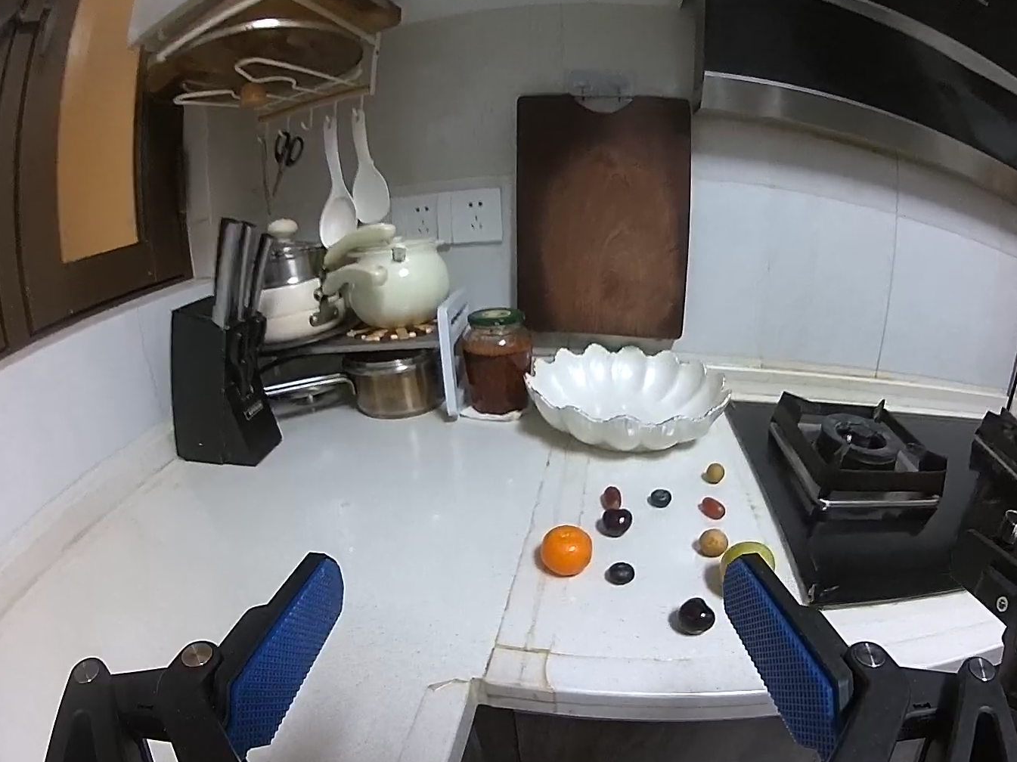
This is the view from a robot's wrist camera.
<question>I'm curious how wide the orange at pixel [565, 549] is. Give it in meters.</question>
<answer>0.045</answer>
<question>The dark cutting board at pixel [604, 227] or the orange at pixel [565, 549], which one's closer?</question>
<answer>orange</answer>
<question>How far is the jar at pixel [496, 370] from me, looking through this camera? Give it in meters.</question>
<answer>0.649</answer>
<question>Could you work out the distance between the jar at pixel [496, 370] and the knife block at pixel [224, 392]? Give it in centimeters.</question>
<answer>37.6</answer>
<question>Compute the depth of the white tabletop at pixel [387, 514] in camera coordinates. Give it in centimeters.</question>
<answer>47.5</answer>
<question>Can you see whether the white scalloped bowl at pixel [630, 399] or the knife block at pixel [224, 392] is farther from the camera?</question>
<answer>white scalloped bowl</answer>
